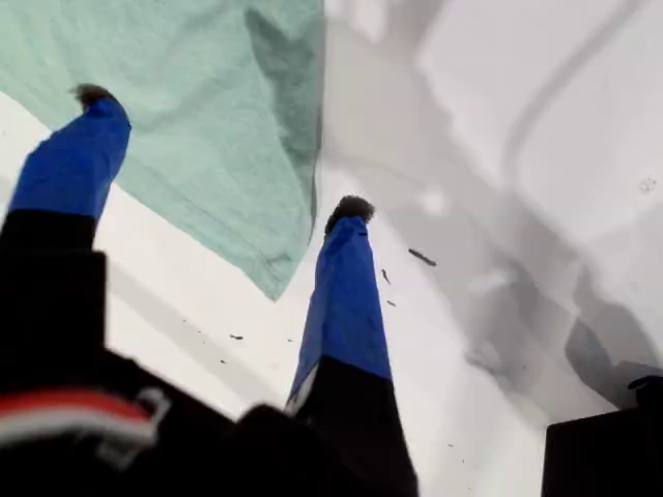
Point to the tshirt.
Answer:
[208, 124]

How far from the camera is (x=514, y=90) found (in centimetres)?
17.2
